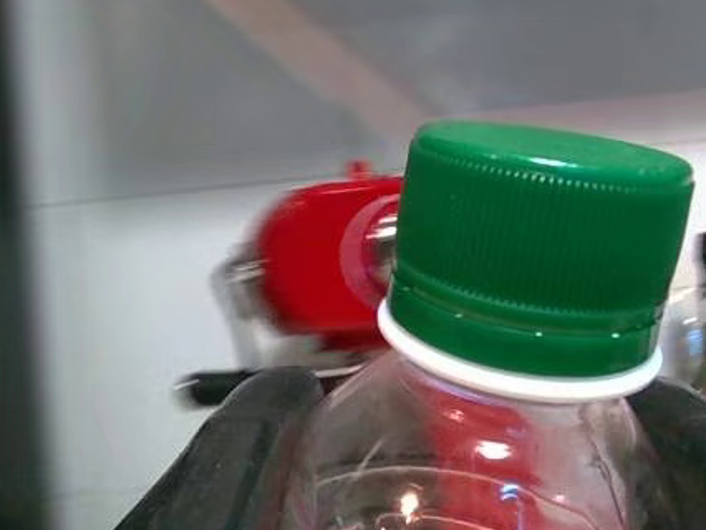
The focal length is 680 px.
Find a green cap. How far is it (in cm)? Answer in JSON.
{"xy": [541, 236], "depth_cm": 6.1}
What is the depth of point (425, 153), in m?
0.065
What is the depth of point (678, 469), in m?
0.075
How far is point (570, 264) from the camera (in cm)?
6.2
